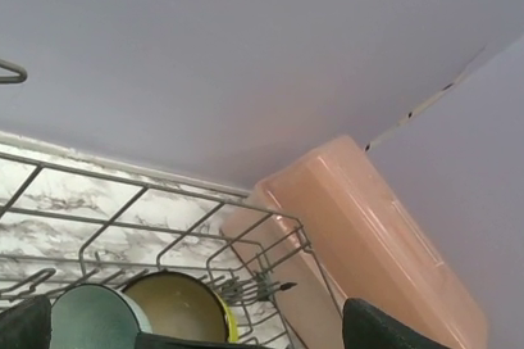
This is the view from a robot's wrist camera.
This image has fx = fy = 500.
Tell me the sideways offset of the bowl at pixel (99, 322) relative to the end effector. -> Left by 96 mm
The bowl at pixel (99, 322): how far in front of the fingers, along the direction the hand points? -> Roughly 146 mm
